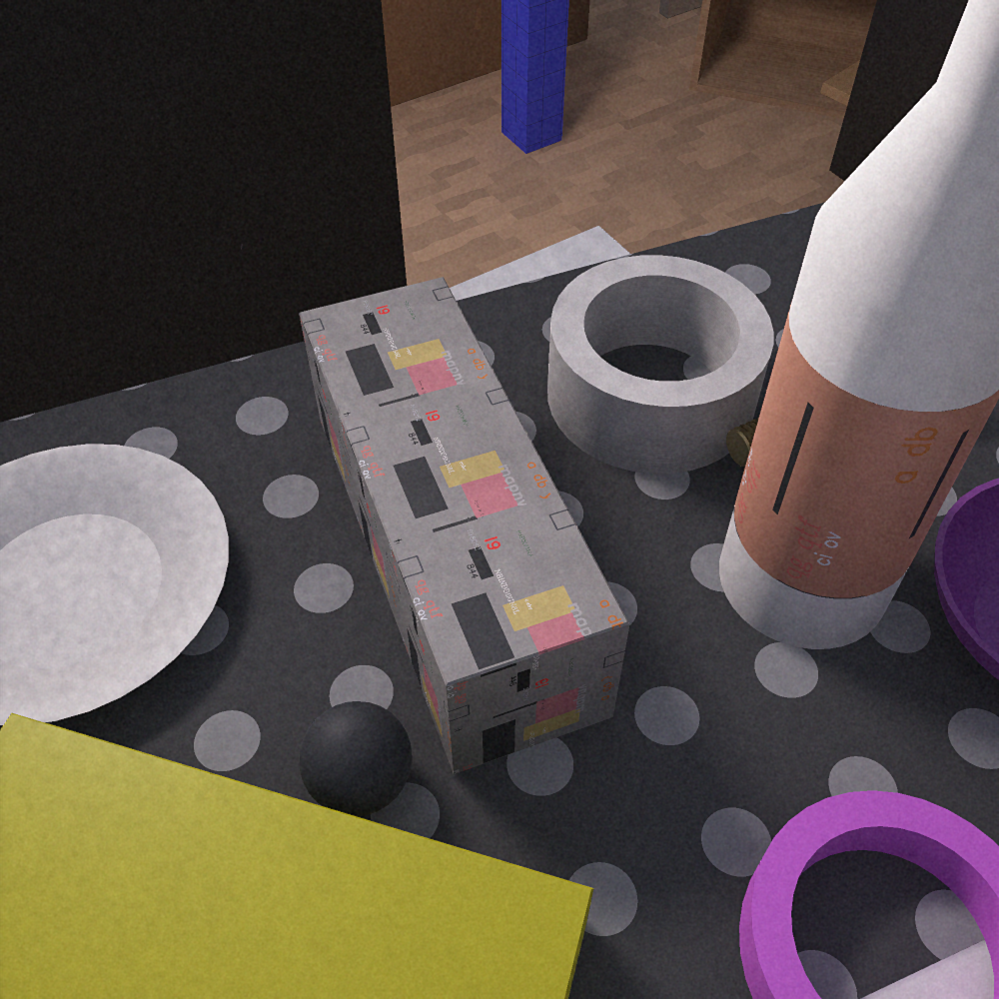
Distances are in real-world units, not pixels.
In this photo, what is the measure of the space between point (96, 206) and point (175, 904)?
1.896 feet

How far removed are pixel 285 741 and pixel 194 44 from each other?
52.8cm

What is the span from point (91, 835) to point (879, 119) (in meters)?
1.997

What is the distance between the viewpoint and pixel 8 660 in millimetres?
449

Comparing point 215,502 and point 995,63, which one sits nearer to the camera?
point 995,63

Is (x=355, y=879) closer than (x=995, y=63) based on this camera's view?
No

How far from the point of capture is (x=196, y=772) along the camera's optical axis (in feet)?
1.252

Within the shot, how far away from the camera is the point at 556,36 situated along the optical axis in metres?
2.012

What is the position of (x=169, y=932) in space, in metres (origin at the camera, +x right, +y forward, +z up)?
(-0.109, 0.347, -0.143)

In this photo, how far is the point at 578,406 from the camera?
507 mm

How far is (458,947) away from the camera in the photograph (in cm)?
34.4

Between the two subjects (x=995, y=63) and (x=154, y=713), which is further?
(x=154, y=713)

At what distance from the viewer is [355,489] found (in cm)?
46.8

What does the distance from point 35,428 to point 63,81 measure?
0.295 metres

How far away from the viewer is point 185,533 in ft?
1.580

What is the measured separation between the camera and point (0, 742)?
389 mm

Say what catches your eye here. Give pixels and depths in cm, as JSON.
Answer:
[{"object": "ball", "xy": [355, 758], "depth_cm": 38.2}]

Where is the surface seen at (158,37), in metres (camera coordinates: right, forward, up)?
(-0.231, 0.714, 0.313)
